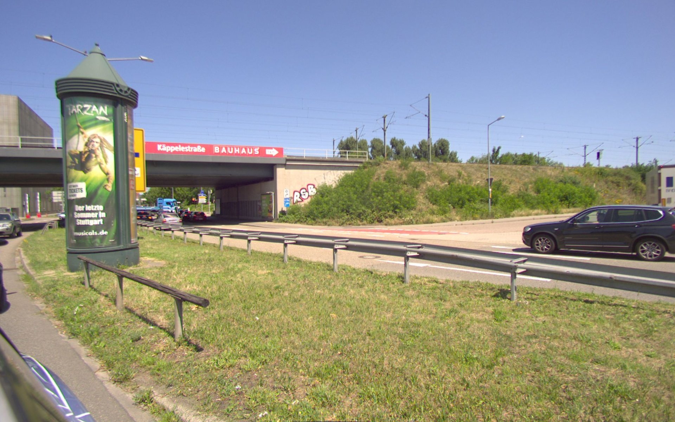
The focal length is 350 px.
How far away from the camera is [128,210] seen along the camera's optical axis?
8727 mm

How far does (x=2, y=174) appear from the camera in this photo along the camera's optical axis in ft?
98.3

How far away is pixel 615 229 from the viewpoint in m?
10.9

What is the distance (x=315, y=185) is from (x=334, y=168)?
9.78 feet

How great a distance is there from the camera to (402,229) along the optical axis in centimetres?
2633

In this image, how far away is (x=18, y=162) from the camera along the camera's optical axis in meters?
30.4

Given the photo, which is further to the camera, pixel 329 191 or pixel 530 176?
pixel 530 176

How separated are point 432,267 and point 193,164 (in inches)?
1256

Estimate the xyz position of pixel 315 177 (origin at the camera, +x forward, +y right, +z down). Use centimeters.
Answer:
(3891, -186, -347)

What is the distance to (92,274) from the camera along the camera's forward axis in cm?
734

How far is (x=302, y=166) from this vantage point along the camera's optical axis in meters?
38.3

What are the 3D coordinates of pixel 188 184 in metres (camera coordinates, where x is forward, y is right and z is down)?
(46.81, -19.20, -3.33)

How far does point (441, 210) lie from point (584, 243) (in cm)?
2011

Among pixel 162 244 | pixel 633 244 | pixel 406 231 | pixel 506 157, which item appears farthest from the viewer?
pixel 506 157

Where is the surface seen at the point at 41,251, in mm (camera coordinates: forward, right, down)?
(12505, -10378, 1465)

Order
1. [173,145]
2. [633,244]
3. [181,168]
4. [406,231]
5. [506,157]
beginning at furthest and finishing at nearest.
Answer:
[506,157]
[181,168]
[173,145]
[406,231]
[633,244]

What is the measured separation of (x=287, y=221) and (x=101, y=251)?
1081 inches

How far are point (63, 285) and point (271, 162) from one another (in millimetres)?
30848

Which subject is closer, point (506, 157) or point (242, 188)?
point (242, 188)

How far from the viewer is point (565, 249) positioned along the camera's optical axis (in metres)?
11.8

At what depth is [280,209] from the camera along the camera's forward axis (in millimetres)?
37489

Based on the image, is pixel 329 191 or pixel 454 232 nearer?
pixel 454 232

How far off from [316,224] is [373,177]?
8901mm
